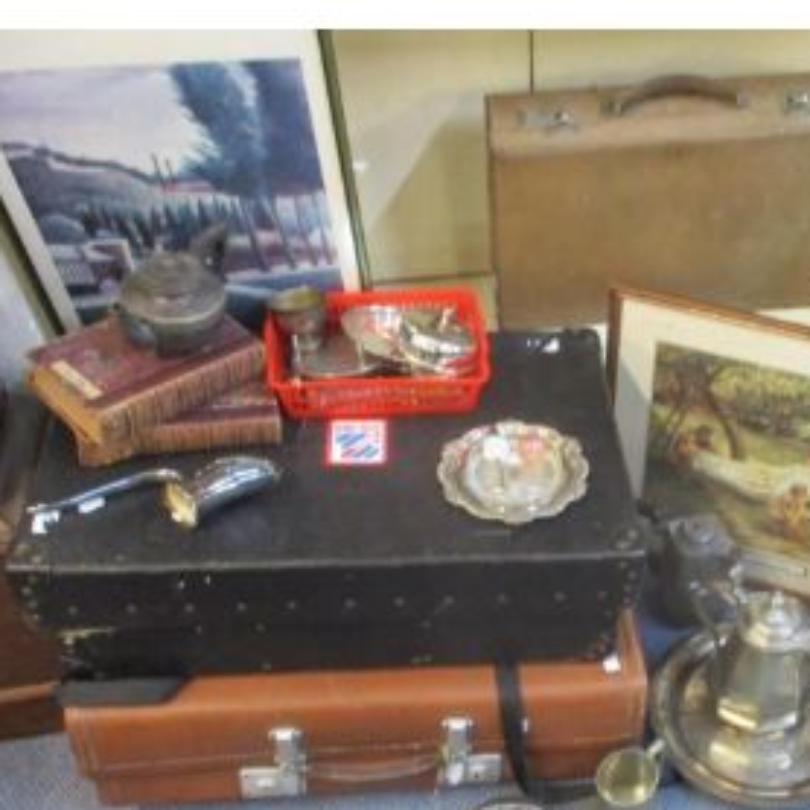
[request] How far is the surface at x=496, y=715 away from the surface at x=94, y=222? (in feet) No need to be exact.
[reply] 2
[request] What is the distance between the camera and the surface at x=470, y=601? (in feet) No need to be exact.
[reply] 5
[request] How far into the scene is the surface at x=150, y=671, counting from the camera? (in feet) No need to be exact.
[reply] 6
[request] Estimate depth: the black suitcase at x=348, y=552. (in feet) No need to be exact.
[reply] 5
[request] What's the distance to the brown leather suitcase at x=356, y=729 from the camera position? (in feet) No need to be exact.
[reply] 6
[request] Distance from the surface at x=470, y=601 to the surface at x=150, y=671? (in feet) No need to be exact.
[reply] 1
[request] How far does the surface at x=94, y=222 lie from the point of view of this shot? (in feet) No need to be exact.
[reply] 6
